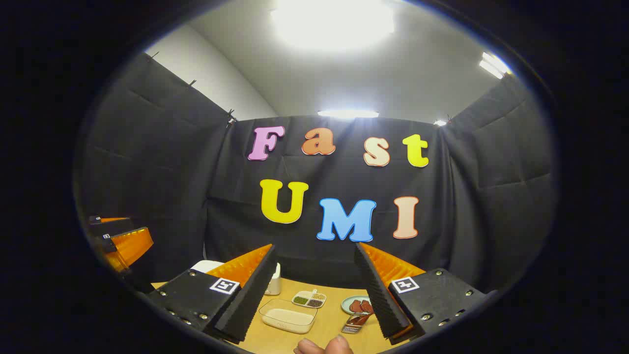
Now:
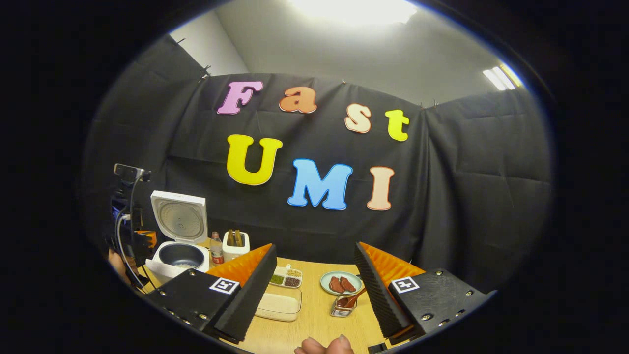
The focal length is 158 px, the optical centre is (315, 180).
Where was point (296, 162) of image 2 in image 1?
[322, 202]
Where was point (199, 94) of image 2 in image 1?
[229, 139]
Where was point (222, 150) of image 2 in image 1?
[256, 193]
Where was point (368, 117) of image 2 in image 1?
[386, 148]
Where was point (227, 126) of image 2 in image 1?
[258, 171]
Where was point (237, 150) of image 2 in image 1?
[269, 194]
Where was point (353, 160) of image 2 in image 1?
[376, 194]
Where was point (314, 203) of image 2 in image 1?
[342, 237]
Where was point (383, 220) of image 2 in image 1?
[410, 247]
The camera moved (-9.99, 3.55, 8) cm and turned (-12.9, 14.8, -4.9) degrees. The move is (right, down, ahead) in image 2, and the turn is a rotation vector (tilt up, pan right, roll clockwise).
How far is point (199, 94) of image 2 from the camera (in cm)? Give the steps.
In image 1: (229, 139)
Lens distortion: too large to triangulate
Estimated depth ≈ 72.8 cm
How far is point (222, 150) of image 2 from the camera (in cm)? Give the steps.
In image 1: (256, 193)
Lens distortion: too large to triangulate
Estimated depth ≈ 81.1 cm
